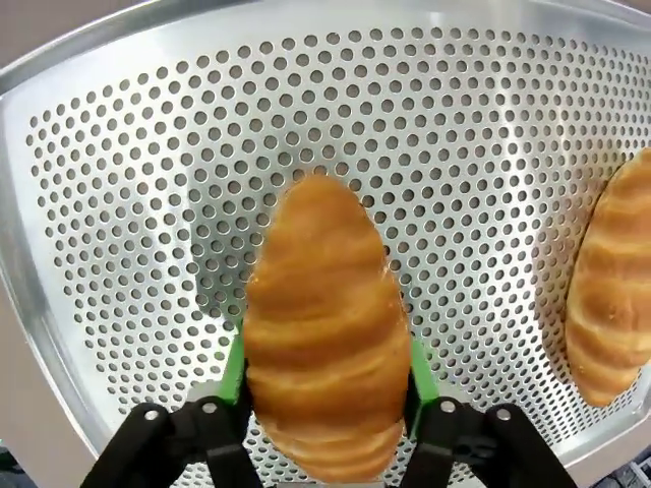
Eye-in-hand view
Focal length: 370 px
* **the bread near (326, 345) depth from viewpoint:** 0.113 metres
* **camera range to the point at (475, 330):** 0.163 metres
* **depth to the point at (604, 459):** 0.233 metres
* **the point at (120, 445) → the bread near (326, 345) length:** 0.069 metres
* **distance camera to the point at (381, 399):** 0.115 metres
